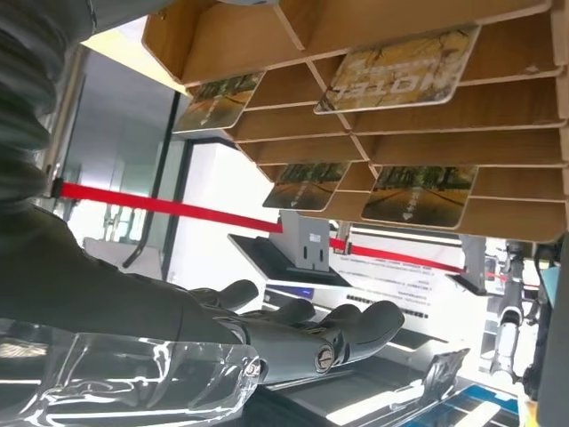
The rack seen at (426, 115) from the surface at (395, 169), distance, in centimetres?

4.2cm

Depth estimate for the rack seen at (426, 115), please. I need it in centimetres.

18.7cm

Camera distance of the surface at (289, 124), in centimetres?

24.2cm

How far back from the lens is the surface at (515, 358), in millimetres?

1814mm

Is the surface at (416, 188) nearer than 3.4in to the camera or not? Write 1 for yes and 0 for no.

0

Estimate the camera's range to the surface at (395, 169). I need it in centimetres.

22.2cm

